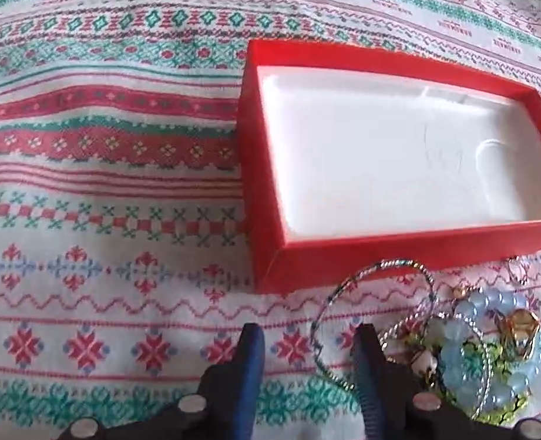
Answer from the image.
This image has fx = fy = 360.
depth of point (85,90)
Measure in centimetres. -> 17
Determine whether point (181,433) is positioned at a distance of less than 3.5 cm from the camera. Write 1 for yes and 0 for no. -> 0
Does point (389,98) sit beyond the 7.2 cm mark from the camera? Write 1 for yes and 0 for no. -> 1
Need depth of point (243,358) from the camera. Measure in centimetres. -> 10
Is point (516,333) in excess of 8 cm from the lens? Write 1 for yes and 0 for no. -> 1
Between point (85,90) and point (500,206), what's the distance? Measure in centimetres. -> 22
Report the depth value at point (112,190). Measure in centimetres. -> 16
